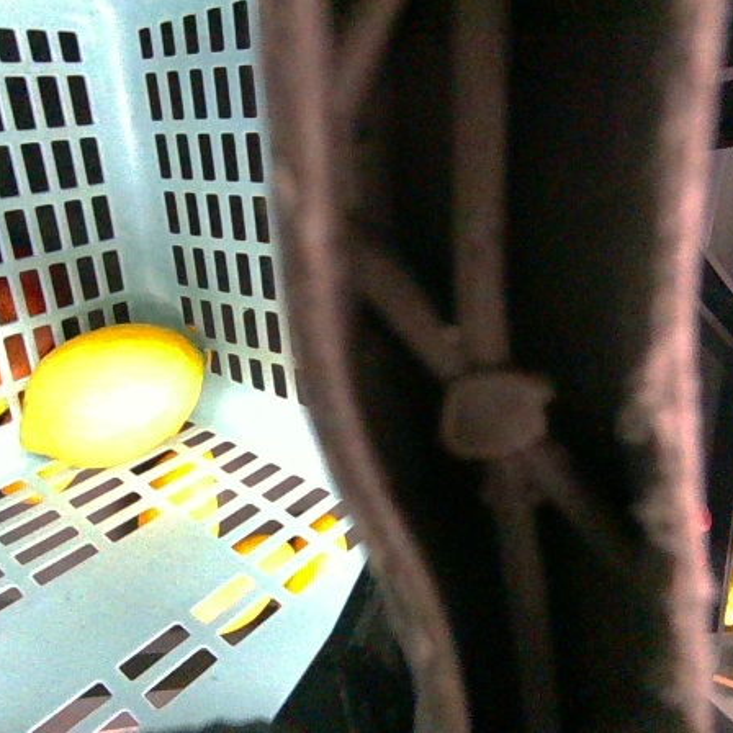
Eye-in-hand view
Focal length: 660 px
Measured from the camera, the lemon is 0.29 metres away.
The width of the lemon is 0.08 metres.
